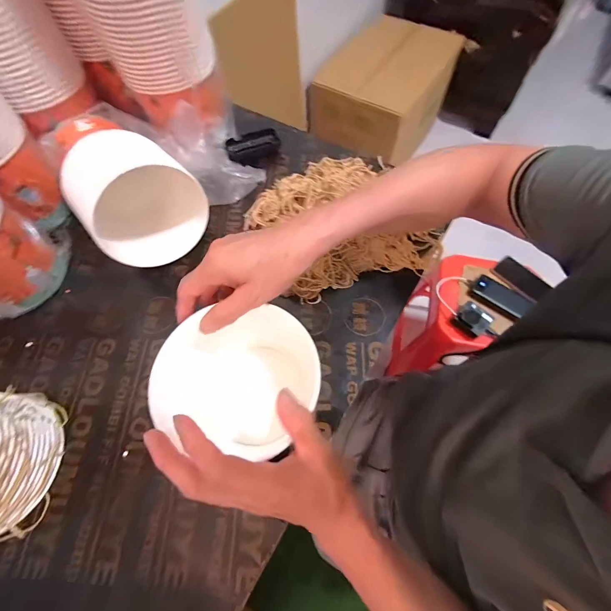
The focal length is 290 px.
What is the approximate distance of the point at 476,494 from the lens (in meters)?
0.297

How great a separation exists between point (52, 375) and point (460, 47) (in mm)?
2045

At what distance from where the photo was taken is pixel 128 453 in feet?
1.254

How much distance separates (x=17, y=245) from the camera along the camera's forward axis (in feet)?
1.404

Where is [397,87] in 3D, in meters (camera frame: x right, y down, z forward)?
(0.504, -1.191, 1.599)

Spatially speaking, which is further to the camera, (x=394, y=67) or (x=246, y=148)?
(x=394, y=67)

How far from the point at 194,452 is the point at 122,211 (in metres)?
0.441

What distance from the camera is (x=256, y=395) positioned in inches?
16.03

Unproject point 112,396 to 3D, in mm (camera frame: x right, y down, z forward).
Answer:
(-274, 129, 416)

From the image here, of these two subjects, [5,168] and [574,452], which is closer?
[574,452]

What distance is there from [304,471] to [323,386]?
167 millimetres

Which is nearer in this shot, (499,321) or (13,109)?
(13,109)

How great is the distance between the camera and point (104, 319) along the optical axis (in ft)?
1.533

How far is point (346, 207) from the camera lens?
1.008ft

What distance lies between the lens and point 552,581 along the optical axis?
21.9 cm

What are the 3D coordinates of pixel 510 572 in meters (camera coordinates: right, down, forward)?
(0.176, 0.229, 0.252)

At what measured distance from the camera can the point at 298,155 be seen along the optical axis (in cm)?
60.8

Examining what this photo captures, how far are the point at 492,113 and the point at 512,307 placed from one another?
1442 millimetres

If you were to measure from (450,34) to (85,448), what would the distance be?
2.062m

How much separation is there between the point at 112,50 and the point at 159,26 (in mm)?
89

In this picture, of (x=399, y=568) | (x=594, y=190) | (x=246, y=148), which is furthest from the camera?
(x=246, y=148)

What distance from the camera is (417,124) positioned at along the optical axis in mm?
1602

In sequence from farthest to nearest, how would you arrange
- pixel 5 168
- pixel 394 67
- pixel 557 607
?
pixel 394 67, pixel 5 168, pixel 557 607
